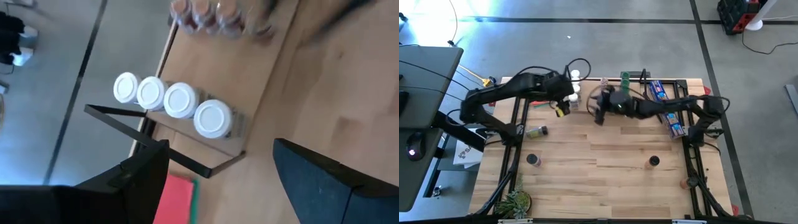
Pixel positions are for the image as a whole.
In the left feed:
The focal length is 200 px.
Question: How far is the red card seen at <177, 199> from the end effector fingertips? No need to be exact. Spell it out.
Answer: Thirty-one centimetres.

